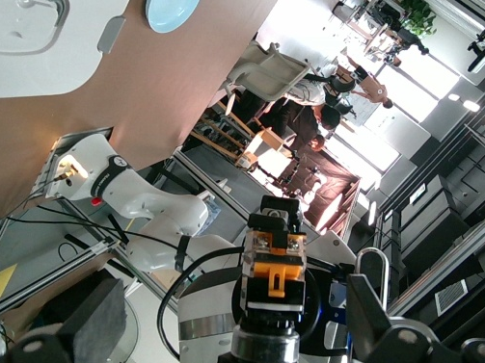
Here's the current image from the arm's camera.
Distance the end effector must still advance to draw even with the switch near (275, 274)?
a. 0.032 m
b. 0.049 m
c. 0.014 m
d. 0.021 m
a
Sighting down the gripper, is the switch near (275, 274) within 0.04 m of that line?
a. No
b. Yes
b
